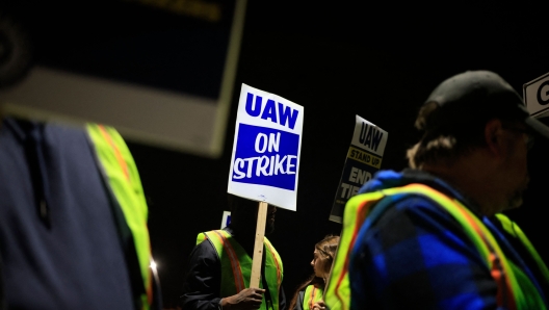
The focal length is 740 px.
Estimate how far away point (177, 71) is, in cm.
178.0
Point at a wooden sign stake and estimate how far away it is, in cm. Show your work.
Position in the image: (259, 244)
Edges: (254, 286), (263, 202)
Span in the image = sqrt((263 - 254)^2 + (286 - 202)^2) = 84 px
Actual span: about 43.0 cm
Distance = focal length * actual span / span in the image = 740 * 43.0 / 84 = 378.8 cm
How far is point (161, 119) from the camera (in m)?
1.732
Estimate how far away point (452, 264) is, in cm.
211.1
